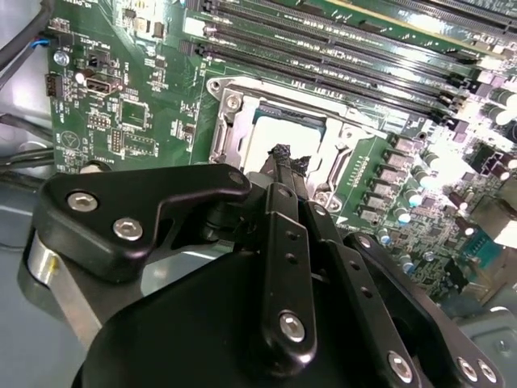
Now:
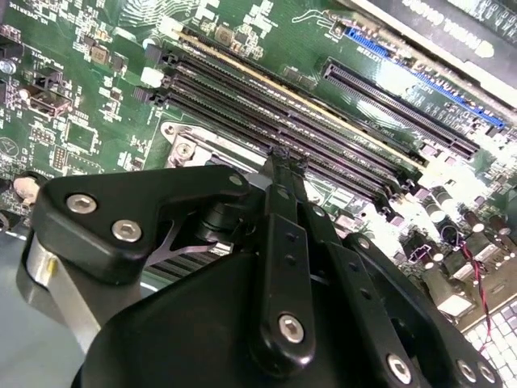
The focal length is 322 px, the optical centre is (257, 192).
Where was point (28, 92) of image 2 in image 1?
[84, 74]
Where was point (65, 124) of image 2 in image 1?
[117, 105]
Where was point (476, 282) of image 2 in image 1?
out of view
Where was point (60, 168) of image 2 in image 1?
[119, 151]
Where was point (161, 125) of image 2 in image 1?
[207, 83]
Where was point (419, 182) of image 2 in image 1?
[479, 79]
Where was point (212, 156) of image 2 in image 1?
[260, 103]
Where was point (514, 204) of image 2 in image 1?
out of view
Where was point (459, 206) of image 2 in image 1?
out of view
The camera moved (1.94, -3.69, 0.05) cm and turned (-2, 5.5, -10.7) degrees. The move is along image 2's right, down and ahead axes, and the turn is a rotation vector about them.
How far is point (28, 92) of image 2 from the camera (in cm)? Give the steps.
In image 1: (84, 74)
Lens distortion: small
With the camera's turn undone = (84, 74) rotated by (2, -5.5, 10.7) degrees = (67, 19)
Disparity in y = 19 - 92 = -73 px
Pixels from centre = 19 - 192 = -173 px
Depth = (focal length * move down - pixels from centre * move ahead) / disparity = (322 * (-3.69) - (-173) * 0.05) / (-73) = (-1188.18 - (-8.65)) / (-73) = -1179.53 / (-73) = 16.2 cm
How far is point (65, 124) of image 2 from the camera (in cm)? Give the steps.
In image 1: (117, 105)
Lens distortion: small
With the camera's turn undone = (117, 105) rotated by (2, -5.5, 10.7) degrees = (98, 60)
Disparity in y = 60 - 124 = -64 px
Pixels from centre = 60 - 192 = -132 px
Depth = (focal length * move down - pixels from centre * move ahead) / disparity = (322 * (-3.69) - (-132) * 0.05) / (-64) = (-1188.18 - (-6.6)) / (-64) = -1181.58 / (-64) = 18.5 cm
